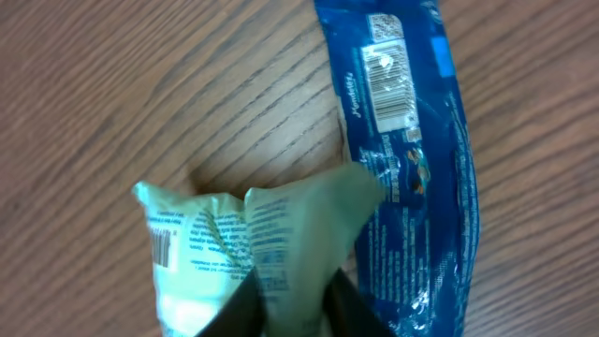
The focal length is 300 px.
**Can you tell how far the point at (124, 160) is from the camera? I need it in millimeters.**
About 183mm

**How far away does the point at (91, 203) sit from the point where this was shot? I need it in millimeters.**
About 190mm

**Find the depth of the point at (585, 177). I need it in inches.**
About 5.8in

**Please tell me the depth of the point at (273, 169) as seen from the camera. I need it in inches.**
About 6.7in

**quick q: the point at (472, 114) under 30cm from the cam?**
Yes

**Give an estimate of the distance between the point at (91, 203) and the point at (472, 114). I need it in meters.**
About 0.227m

